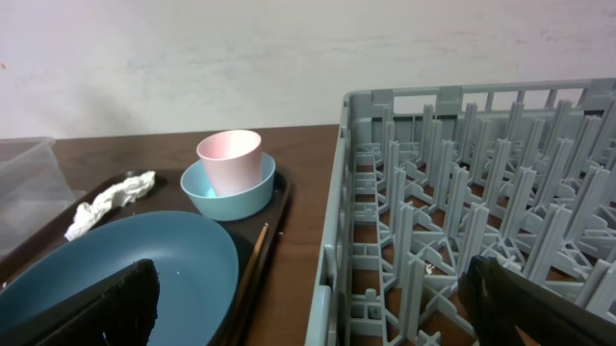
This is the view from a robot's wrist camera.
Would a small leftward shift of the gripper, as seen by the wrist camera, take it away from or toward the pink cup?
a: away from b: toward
b
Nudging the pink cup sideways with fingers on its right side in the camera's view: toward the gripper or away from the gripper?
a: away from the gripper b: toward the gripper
a
